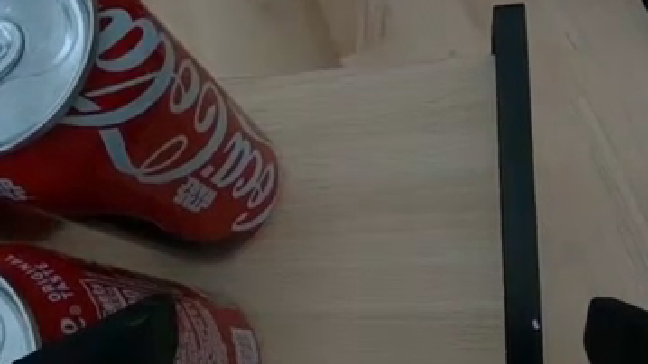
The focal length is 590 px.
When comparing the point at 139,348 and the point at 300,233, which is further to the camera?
the point at 300,233

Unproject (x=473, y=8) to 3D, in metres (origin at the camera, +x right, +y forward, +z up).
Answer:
(0.103, 0.408, 0.119)

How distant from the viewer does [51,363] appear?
7.5 centimetres

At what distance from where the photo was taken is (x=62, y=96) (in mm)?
129

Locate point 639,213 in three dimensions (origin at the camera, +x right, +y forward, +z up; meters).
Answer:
(0.189, 0.344, -0.019)

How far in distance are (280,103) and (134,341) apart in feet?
0.59

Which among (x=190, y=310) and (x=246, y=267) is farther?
(x=246, y=267)

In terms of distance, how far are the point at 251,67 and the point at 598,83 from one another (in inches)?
9.34

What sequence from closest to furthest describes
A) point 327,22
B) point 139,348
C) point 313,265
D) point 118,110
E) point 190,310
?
1. point 139,348
2. point 118,110
3. point 190,310
4. point 313,265
5. point 327,22

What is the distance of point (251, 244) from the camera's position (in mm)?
241

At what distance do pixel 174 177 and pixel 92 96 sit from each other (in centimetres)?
3.6

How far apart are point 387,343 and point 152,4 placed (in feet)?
1.20

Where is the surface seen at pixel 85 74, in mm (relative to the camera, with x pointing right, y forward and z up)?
(-52, 130, 23)

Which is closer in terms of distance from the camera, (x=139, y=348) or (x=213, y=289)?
(x=139, y=348)

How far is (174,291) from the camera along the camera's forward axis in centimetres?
18.1

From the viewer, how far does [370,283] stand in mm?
225

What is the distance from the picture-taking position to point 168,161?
155 millimetres

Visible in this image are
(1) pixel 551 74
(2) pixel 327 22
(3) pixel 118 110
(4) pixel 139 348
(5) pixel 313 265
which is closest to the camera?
(4) pixel 139 348

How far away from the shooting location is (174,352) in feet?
0.35

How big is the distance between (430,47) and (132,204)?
29.4 centimetres

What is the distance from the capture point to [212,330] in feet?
0.60

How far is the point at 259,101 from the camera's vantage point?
25.9 cm

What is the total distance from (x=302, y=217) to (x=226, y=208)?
51mm
